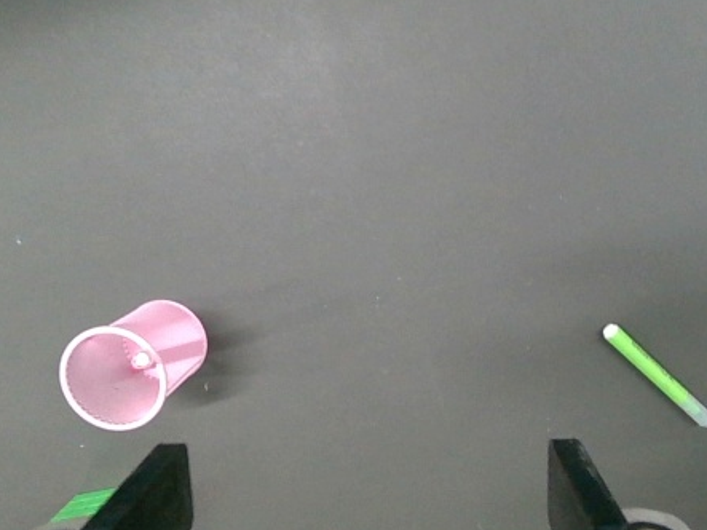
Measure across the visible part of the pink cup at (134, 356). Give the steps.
Actual span ≈ 12.6 cm
Edge pixels: (78, 413), (184, 307)
Span in the image = √((184 - 78)² + (413 - 307)²) = 150 px
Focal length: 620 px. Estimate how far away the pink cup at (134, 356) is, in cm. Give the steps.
Depth = focal length · actual span / span in the image = 620 · 12.6 / 150 = 52.1 cm
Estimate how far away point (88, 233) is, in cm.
58.7
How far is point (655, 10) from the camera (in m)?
0.52
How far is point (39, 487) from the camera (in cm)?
64.1
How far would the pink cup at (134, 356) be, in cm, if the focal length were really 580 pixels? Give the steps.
Depth = focal length · actual span / span in the image = 580 · 12.6 / 150 = 48.7 cm
